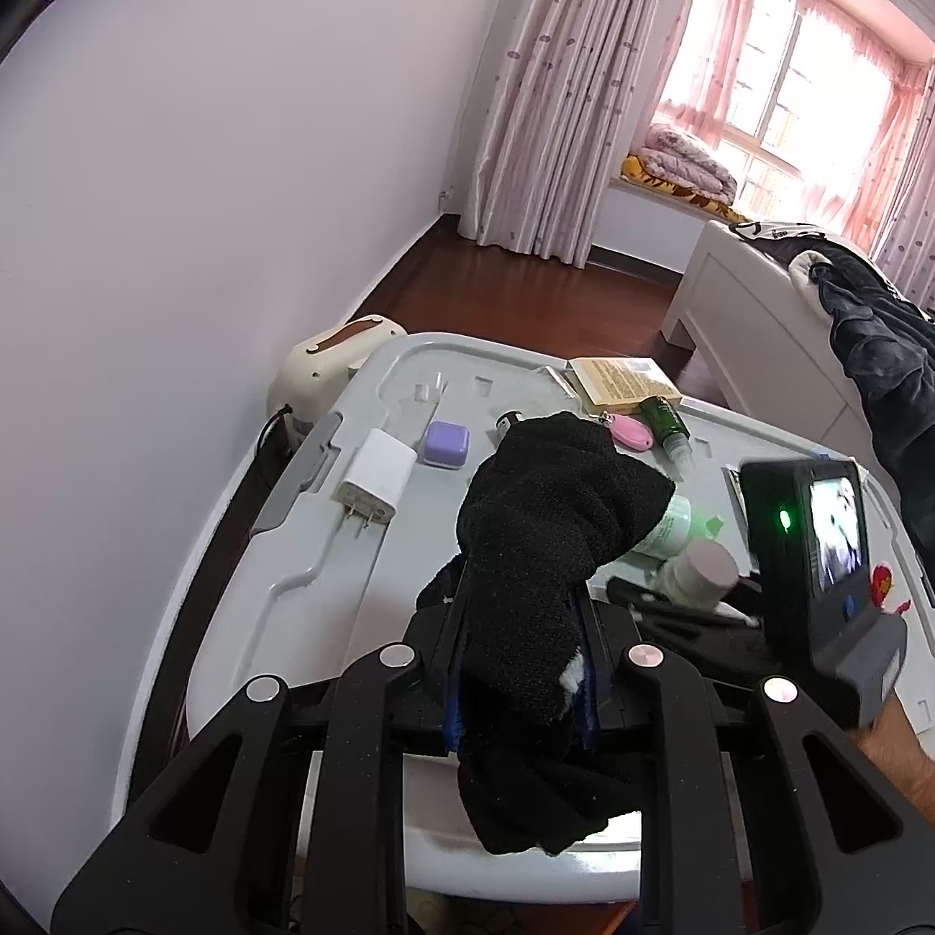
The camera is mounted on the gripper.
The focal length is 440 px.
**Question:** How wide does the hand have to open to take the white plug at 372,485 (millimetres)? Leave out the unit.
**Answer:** 38

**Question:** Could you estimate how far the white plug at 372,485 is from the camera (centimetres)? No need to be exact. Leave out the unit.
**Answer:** 26

